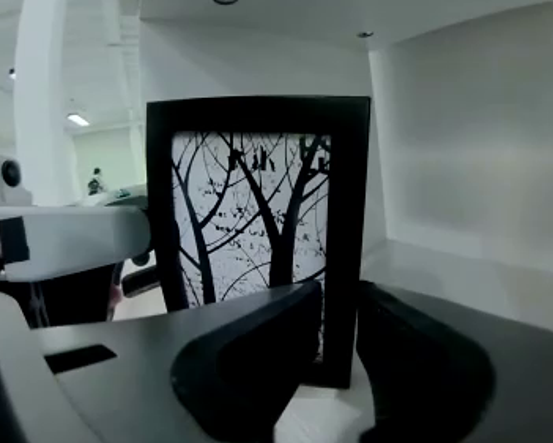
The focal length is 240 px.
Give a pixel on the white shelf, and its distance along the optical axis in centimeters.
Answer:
(514, 282), 14.5 centimeters

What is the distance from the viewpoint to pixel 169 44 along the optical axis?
0.127 meters

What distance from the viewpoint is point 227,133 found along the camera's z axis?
102 millimetres

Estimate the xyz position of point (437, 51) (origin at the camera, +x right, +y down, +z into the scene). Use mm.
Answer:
(150, -160, 154)

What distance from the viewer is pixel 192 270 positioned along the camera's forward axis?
13.0 cm

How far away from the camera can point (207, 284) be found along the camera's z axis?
130 mm

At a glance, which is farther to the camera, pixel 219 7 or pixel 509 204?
pixel 509 204

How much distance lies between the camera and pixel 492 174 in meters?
0.160

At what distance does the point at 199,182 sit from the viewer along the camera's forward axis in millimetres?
114

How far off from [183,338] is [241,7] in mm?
169

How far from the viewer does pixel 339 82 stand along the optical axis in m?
0.198

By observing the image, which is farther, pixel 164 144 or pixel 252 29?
pixel 252 29

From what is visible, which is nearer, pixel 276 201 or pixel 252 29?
pixel 276 201

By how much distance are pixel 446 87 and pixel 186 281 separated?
0.860ft

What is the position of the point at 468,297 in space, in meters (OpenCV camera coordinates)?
(0.148, 0.071, 0.156)

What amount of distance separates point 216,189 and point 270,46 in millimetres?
130

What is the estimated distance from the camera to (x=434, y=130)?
0.194 m

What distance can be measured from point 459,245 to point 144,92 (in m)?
0.312
